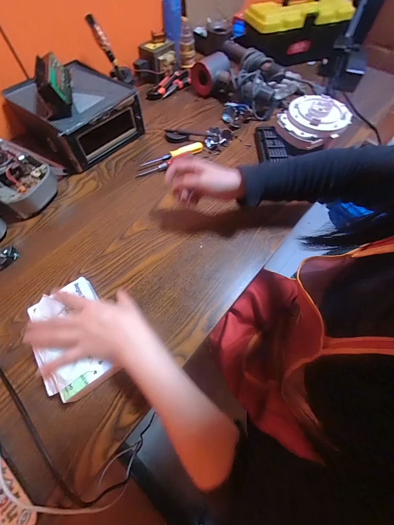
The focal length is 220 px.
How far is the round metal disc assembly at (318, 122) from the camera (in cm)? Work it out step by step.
Endpoints: (276, 122), (351, 122)
Physical span ≈ 18.1 cm
Span in the image = 351 - 276 = 75 px
Distance from the camera = focal length × physical span / span in the image = 220 × 18.1 / 75 = 53.1 cm
